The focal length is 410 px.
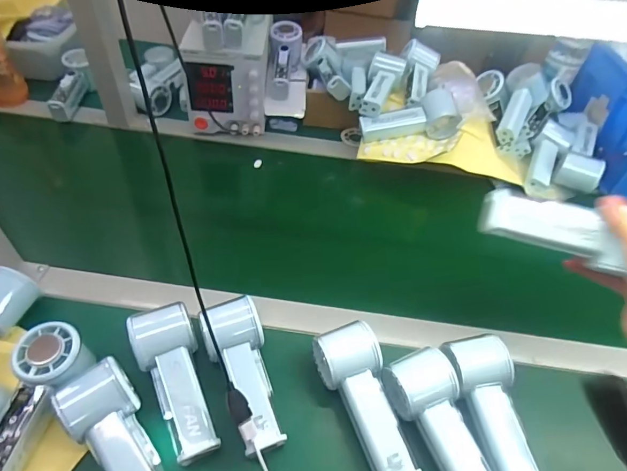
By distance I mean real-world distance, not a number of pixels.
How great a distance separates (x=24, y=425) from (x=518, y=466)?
0.446 meters

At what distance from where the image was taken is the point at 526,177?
0.699 m

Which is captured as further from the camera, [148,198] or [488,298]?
[148,198]

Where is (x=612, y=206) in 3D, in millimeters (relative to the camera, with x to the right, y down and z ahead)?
(258, -25, 359)

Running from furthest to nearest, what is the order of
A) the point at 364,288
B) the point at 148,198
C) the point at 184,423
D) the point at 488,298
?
1. the point at 148,198
2. the point at 364,288
3. the point at 488,298
4. the point at 184,423

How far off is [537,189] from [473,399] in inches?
16.49

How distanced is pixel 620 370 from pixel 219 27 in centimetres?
65.5

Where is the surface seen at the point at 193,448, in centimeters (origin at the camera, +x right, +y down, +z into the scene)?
(-10.8, 19.2, 37.3)

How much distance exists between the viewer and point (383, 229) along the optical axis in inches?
25.87

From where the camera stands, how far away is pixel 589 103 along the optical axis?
78.6 centimetres

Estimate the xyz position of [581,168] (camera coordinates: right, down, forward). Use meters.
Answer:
(0.435, -0.108, 0.673)

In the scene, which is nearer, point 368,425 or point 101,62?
point 368,425

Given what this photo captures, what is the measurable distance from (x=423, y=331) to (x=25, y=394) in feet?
1.315

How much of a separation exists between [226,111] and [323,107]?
0.612ft

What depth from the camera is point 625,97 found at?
67.6cm

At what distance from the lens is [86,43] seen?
0.617 meters

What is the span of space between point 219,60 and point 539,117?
0.551 m

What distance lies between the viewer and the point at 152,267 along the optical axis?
3.056ft

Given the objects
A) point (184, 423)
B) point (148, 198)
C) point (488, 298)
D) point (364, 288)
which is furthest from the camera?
point (148, 198)

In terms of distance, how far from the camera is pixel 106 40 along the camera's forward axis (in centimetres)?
63.2

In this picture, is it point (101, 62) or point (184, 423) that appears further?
point (101, 62)

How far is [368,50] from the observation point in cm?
77.1

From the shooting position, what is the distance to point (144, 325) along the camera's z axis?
1.363 feet
